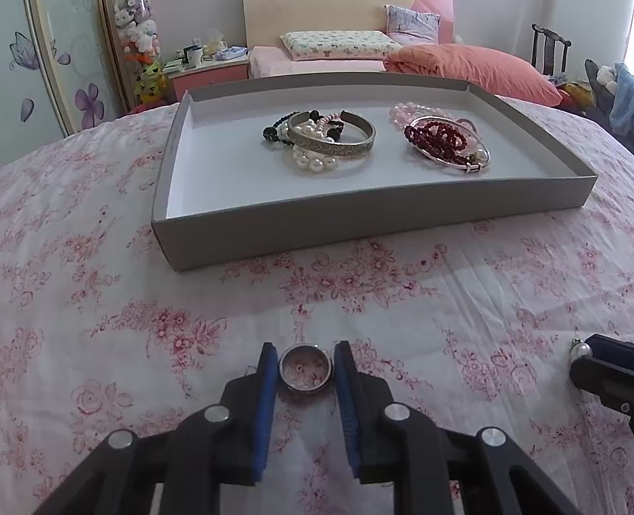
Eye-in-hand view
- Could you estimate how far the floral bedspread at (46, 301) is from the camera?
- Approximately 14cm.
- Guess how far pixel (224, 278) is from the lens.
- Looks like 15cm.
- Less than 6.8cm from the camera: is that where pixel (335, 301) is? (Y/N)
- N
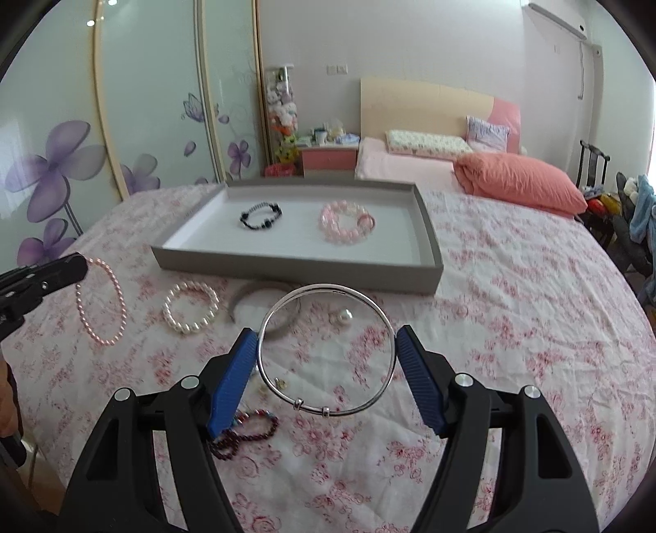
- Could you estimate how far the loose pearl at (345, 316) is from the camera?
- Approximately 20cm.
- Guess how far the grey tray at (287, 271) is from the lens.
- Looks like 23cm.
- Less than 20cm from the camera: is that where pixel (249, 416) is? (Y/N)
- Y
